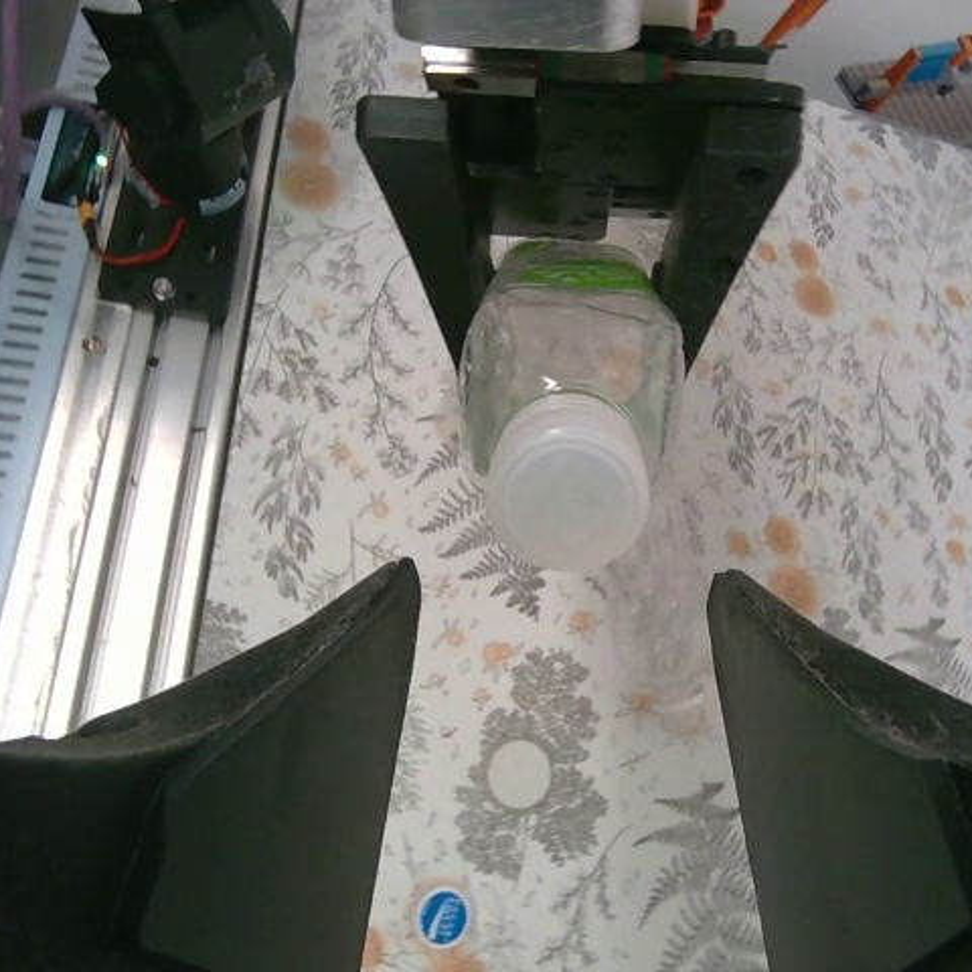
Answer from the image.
Suppose someone insists the blue cap seen at (442, 918) is not closer to the camera than the white cap seen at (568, 480). Are they wrong or right?
(a) right
(b) wrong
(a)
If the rule is 'grab the white cap seen at (568, 480) unless it is closer to the camera than the blue cap seen at (442, 918)', should the white cap seen at (568, 480) be grabbed?
(a) no
(b) yes
(a)
If objects in the photo were listed from top to bottom, which of the blue cap seen at (442, 918) or the white cap seen at (568, 480) would come later?
(a) the blue cap
(b) the white cap
(a)
